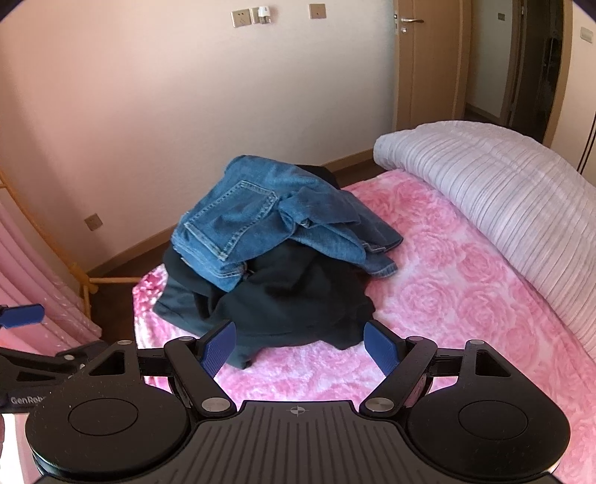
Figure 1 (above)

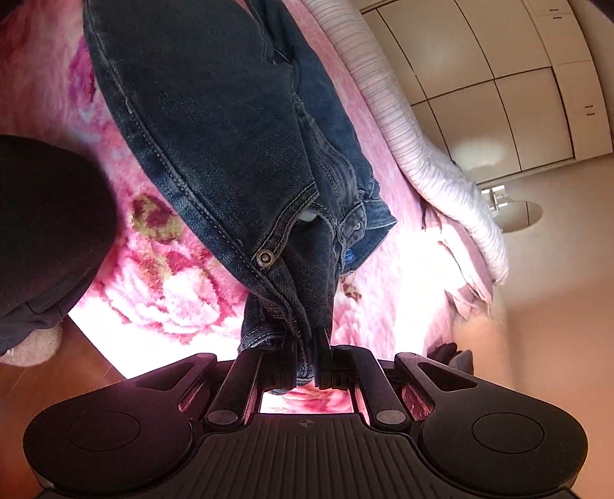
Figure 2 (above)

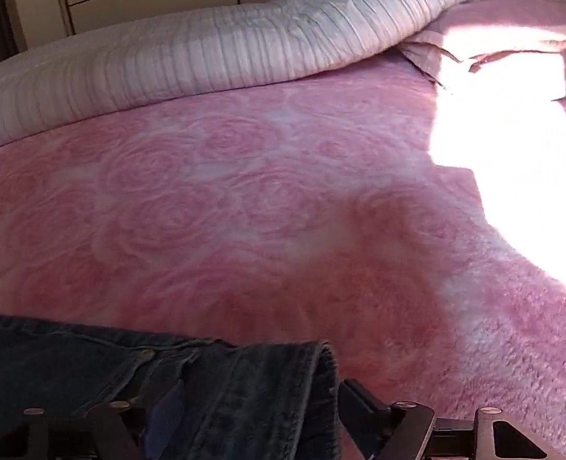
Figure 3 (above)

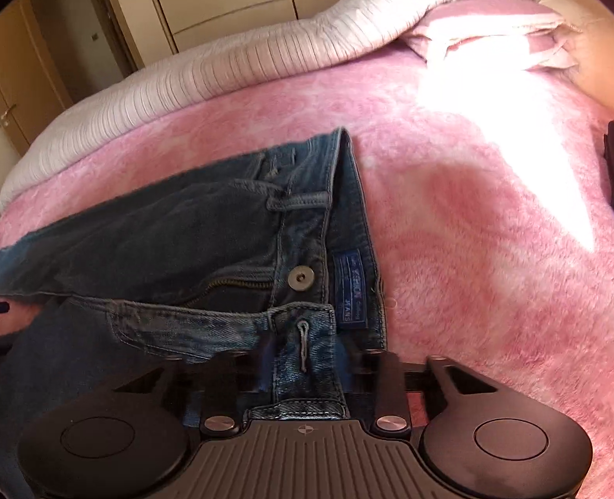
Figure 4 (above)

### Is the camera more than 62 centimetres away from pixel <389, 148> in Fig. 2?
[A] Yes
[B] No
[A]

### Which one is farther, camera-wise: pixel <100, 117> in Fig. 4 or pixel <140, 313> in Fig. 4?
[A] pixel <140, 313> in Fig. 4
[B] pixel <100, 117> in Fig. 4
[B]

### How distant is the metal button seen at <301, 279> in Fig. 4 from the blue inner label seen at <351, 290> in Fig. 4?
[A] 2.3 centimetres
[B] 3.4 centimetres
[B]

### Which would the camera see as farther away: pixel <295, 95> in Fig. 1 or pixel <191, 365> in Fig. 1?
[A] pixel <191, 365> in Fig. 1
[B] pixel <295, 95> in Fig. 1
[B]

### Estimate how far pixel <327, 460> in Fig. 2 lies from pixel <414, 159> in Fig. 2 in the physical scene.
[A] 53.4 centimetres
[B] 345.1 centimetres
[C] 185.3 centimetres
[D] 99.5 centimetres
[D]

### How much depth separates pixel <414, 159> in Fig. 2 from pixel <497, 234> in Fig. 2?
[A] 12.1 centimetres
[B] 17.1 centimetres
[B]

